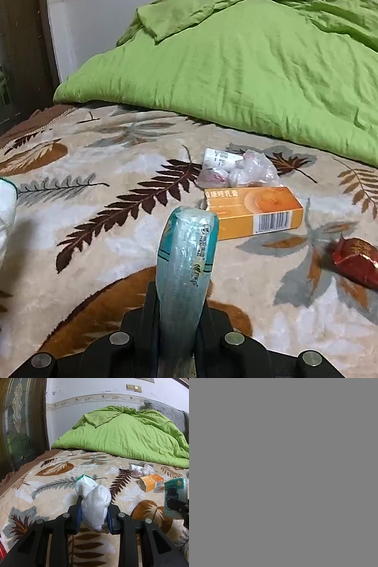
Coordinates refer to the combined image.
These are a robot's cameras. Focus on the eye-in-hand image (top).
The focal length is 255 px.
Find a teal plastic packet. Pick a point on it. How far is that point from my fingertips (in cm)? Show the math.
Where the fingertips would meet: at (173, 293), depth ~ 12.9 cm
Teal plastic packet: at (186, 268), depth ~ 8.7 cm
Forward = object depth - fingertip depth = 8.7 - 12.9 = -4.2 cm
Right of the fingertips ~ 0.4 cm
Down from the fingertips ~ -2.1 cm
Straight-line distance = sqrt(forward**2 + right**2 + down**2) = sqrt((-4.2)**2 + 0.4**2 + (-2.1)**2) = 4.7 cm
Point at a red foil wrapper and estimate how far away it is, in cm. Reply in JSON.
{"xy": [362, 264], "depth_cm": 17.6}
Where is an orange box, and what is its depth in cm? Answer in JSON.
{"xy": [254, 212], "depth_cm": 23.2}
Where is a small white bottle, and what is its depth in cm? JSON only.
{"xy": [219, 159], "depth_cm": 29.7}
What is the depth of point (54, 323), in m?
0.17
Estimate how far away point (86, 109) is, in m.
0.57
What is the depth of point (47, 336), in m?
0.16
